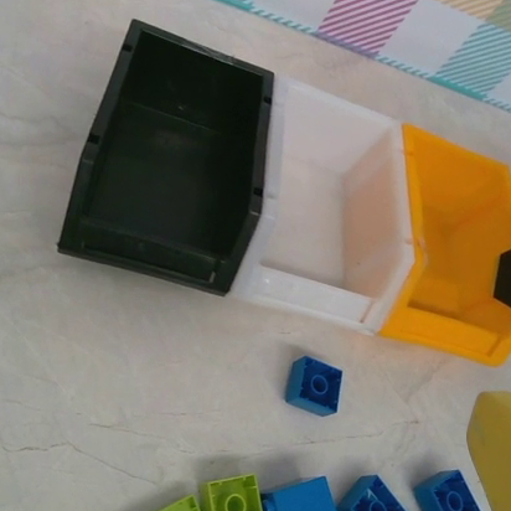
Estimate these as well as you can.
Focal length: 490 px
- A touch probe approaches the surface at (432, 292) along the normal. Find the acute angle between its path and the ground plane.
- 88 degrees
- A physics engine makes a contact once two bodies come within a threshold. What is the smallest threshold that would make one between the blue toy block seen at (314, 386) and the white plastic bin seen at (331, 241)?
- 2.9 cm
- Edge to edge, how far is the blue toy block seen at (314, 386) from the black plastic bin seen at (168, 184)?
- 7.3 cm
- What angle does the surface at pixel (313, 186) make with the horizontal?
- 2 degrees
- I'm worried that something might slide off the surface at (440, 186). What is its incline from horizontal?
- 89 degrees
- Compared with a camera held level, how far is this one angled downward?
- 54 degrees
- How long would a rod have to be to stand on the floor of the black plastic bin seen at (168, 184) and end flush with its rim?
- 7.5 cm
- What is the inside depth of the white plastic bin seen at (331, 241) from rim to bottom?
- 7.8 cm
